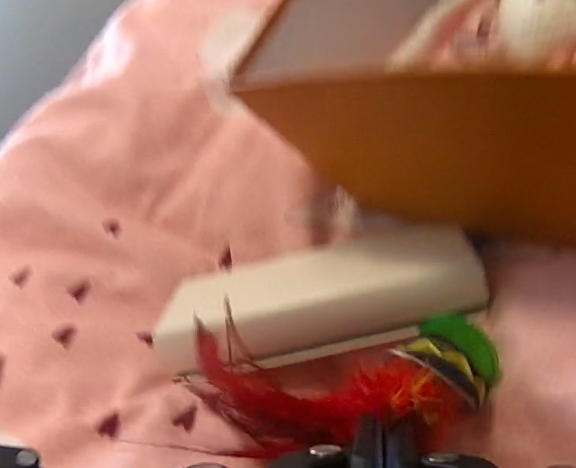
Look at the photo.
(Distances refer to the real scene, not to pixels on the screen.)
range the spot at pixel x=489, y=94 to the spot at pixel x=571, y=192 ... 5 centimeters
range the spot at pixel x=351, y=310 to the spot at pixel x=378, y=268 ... 2 centimeters
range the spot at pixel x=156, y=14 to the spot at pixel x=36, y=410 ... 33 centimeters
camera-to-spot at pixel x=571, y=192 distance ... 17 centimeters
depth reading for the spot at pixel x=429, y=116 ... 17 centimeters
